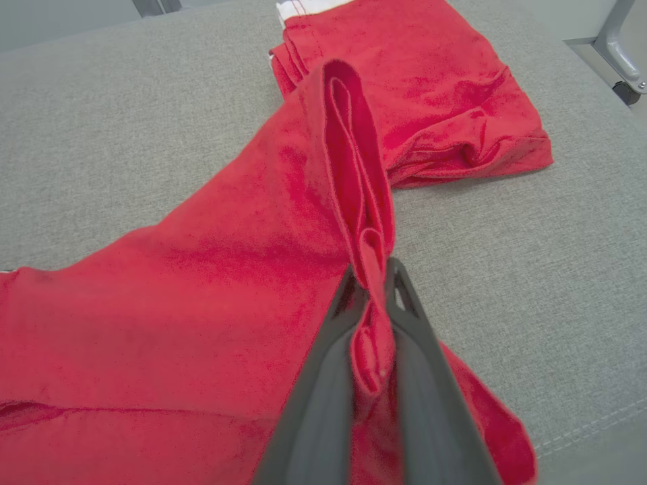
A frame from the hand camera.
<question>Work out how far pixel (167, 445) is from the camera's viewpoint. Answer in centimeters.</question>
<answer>16.4 cm.</answer>
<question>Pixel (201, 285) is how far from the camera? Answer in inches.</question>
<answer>Maybe 7.2 in.</answer>
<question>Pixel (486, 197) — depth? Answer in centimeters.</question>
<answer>Maybe 21.4 cm.</answer>
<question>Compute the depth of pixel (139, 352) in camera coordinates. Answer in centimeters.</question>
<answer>The depth is 17.5 cm.</answer>
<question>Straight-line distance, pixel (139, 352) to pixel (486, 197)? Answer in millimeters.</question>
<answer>Best guess: 222 mm.</answer>
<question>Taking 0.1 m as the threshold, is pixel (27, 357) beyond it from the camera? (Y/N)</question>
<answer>Y</answer>
